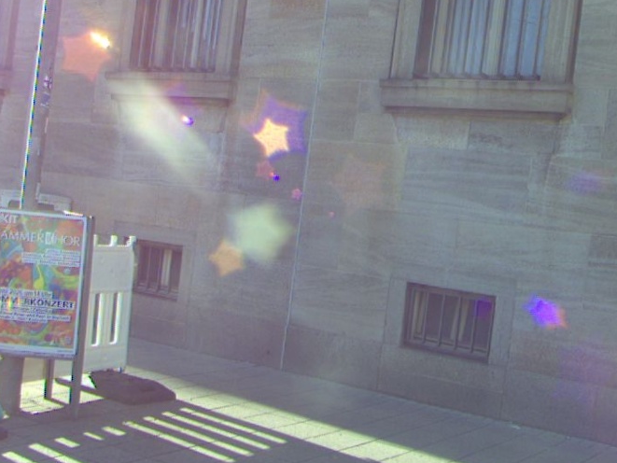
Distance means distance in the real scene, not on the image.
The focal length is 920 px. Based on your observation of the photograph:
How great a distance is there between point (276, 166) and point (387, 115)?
1238mm

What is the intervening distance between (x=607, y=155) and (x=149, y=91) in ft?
15.5

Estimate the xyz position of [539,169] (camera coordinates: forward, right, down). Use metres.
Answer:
(7.13, 1.82, -0.47)

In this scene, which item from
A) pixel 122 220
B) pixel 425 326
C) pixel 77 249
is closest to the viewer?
pixel 77 249

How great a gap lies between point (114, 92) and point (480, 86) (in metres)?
4.15

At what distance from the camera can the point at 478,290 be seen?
7.36m

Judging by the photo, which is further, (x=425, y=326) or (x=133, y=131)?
(x=133, y=131)

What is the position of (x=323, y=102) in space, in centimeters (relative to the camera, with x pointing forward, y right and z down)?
(834, 15, -112)

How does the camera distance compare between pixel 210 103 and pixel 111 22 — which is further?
pixel 111 22

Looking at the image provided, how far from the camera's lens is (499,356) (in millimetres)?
7224

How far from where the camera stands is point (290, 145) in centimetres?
852

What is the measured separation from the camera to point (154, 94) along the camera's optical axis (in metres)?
9.40

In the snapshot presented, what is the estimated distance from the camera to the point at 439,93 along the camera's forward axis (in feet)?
24.7

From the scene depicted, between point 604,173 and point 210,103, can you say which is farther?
point 210,103

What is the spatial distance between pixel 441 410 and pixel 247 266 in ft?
7.74

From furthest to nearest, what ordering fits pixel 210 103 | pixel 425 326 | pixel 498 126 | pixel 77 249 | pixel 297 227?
1. pixel 210 103
2. pixel 297 227
3. pixel 425 326
4. pixel 498 126
5. pixel 77 249

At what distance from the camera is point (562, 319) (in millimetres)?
6935

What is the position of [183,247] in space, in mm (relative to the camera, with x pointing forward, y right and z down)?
(9433, -1256, 165)

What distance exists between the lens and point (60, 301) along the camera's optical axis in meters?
5.92

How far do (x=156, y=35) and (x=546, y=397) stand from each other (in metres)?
5.31

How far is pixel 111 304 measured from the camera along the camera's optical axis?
23.0ft

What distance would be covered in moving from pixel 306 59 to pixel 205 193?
1620 mm

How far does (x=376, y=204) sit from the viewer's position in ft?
26.0
